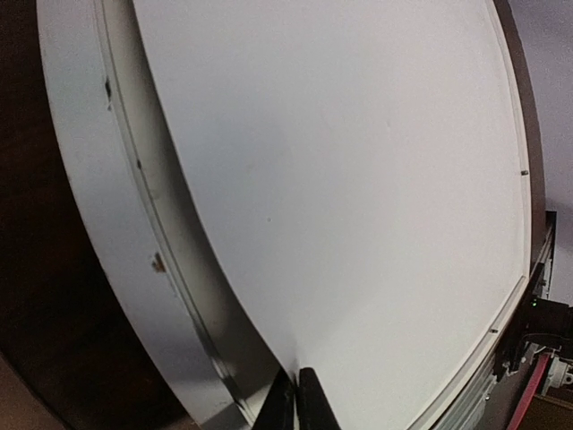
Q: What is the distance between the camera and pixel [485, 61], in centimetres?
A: around 19.2 cm
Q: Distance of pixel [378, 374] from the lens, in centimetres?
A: around 13.6 cm
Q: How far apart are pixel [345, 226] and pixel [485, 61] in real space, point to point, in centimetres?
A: around 21.0 cm
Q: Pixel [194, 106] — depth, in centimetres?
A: around 8.0 cm
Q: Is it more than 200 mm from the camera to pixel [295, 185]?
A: no
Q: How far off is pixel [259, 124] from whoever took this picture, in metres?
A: around 0.092 m
